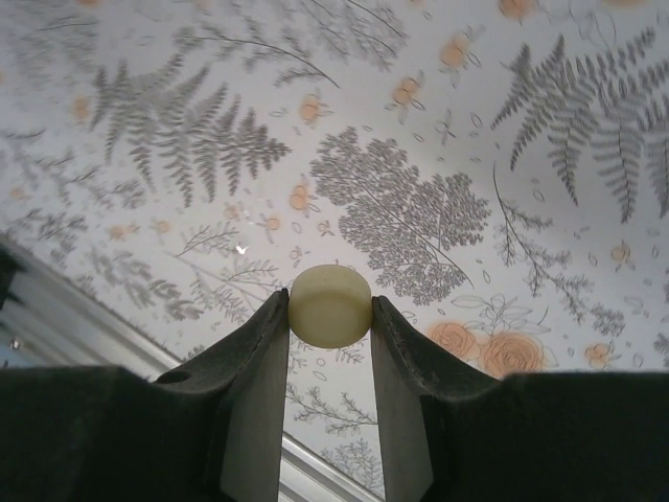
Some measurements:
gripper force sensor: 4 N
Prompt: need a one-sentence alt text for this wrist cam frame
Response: Two dark gripper fingers hold a small pale round object above a botanical-print surface.

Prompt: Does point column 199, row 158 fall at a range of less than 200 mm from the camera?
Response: Nope.

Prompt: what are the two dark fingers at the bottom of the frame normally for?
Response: gripping and holding objects

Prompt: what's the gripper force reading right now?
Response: The gripper force sensor reads 4 N.

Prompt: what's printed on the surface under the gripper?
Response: ferns, leafy sprigs and flowers

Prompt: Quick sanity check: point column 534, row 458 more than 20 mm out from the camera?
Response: Yep.

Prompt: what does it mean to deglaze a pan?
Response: loosening browned bits with liquid

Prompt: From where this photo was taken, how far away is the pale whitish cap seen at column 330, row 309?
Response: 137 mm.

